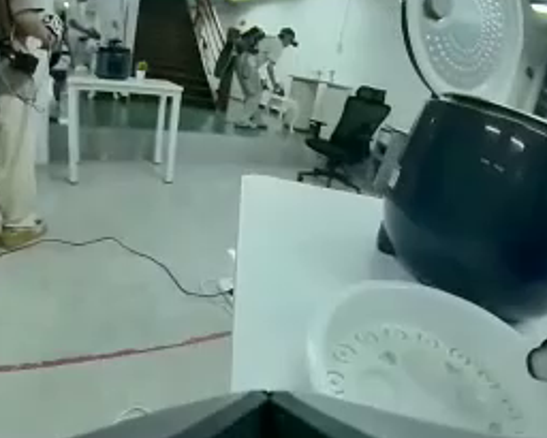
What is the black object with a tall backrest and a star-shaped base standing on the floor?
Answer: An office chair
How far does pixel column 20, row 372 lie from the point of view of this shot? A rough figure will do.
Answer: 799 mm
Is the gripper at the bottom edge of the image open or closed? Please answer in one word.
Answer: Closed
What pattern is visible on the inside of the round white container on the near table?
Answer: A ring of small circles
